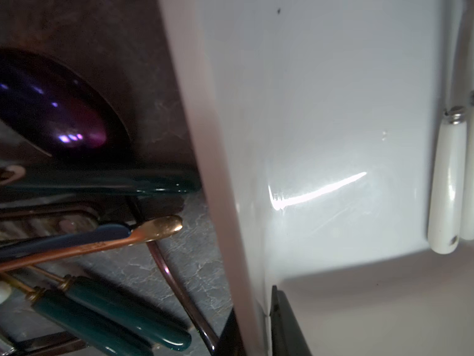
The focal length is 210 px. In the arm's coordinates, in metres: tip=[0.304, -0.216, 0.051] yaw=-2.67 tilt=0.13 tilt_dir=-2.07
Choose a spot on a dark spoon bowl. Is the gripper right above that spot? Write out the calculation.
Dark spoon bowl: at (32, 90)
Where the gripper would land: (255, 248)
Offset right in the picture ≈ -0.073 m
Offset up in the picture ≈ 0.083 m
Picture right, in the arm's axes = (cos(yaw), sin(yaw)) = (cos(-2.67), sin(-2.67)) = (-0.891, -0.454)
Picture up, in the arm's axes = (-sin(yaw), cos(yaw)) = (0.454, -0.891)
Move = offset right · picture right + offset up · picture up = -0.073 · (-0.891, -0.454) + 0.083 · (0.454, -0.891) = (0.103, -0.041) m
Goal = tip + move = (0.304, -0.216) + (0.103, -0.041) = (0.407, -0.257) m
Length of the move = √(0.103² + (-0.041)²) = 0.111 m
Lined up (within 0.02 m)? 0.111 ≥ 0.02, so no
